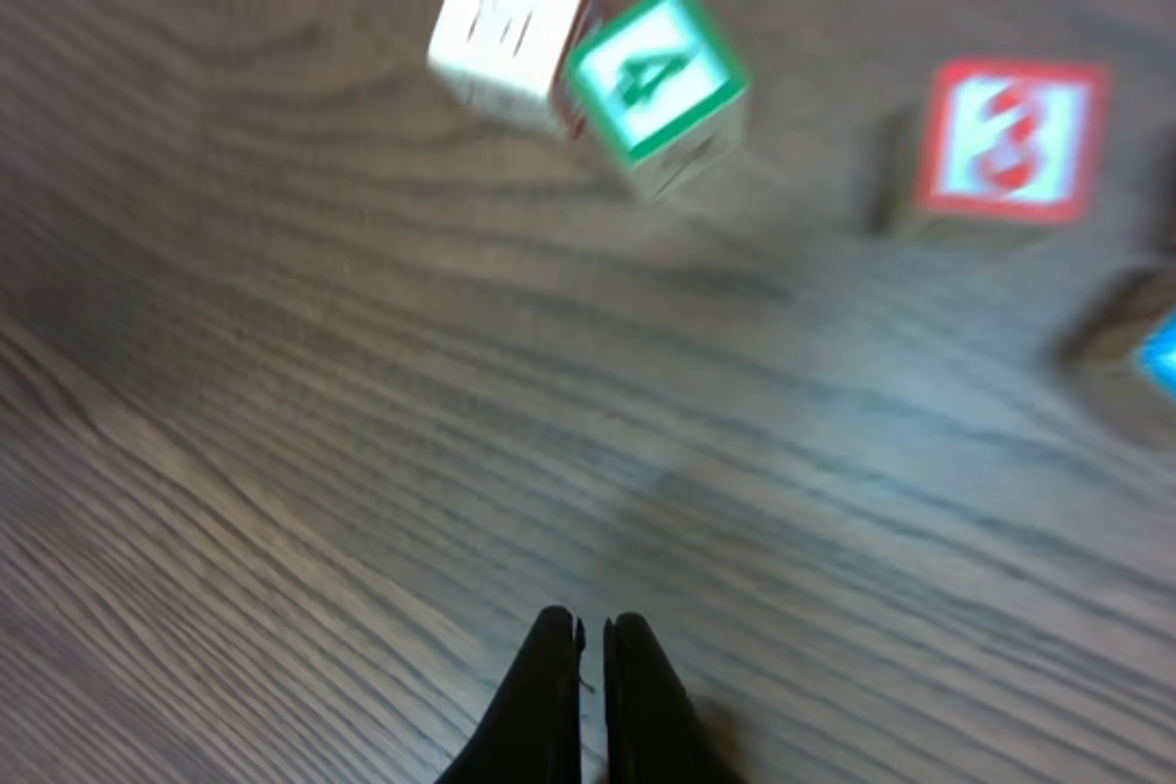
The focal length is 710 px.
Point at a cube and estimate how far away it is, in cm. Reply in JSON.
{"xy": [656, 77], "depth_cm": 14.8}
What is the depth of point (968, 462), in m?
0.164
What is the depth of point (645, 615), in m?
0.176
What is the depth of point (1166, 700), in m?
0.156
